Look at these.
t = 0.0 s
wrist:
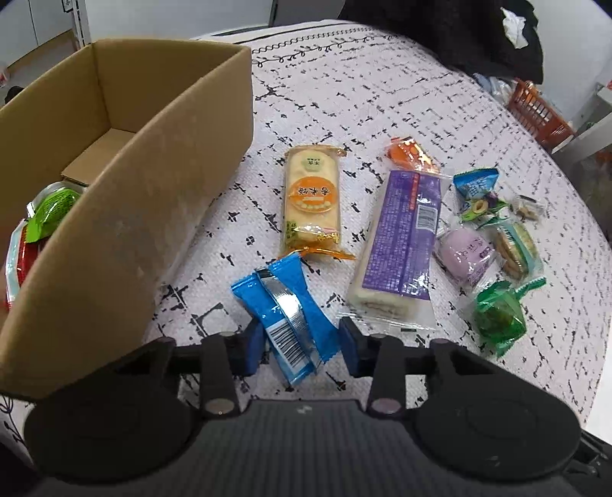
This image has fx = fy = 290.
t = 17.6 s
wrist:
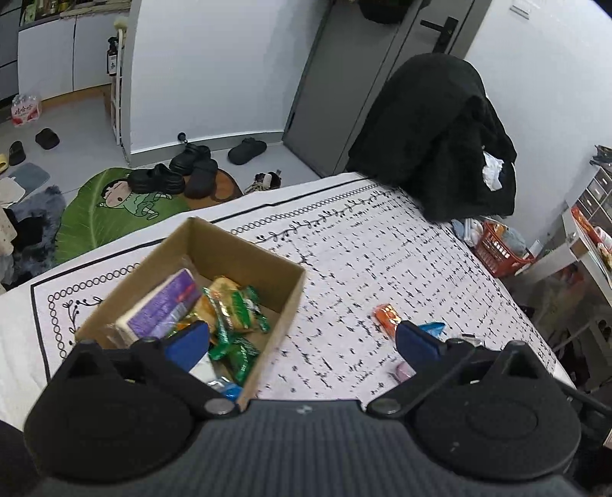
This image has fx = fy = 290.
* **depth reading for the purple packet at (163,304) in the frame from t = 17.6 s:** 27.0 centimetres
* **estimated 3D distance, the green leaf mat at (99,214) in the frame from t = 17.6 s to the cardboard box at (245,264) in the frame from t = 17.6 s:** 93.4 centimetres
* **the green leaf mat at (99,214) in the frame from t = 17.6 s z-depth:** 89.2 centimetres
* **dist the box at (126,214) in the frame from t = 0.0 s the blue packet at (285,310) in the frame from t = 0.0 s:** 8.6 centimetres
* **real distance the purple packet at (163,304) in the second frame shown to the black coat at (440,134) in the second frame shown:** 59.2 centimetres
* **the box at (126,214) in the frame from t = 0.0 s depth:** 9.0 centimetres
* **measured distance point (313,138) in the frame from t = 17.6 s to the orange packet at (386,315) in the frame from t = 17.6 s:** 130.7 centimetres
